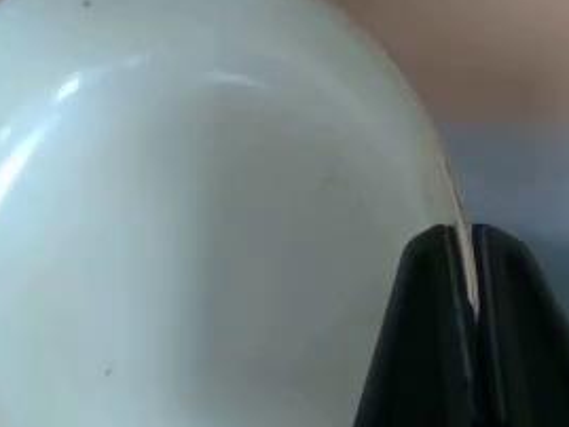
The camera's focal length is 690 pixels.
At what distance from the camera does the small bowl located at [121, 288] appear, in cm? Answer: 26.1
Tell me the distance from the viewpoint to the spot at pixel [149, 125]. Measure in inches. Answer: 10.3
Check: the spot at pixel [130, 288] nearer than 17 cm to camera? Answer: No.
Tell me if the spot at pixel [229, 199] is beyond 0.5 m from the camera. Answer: No.
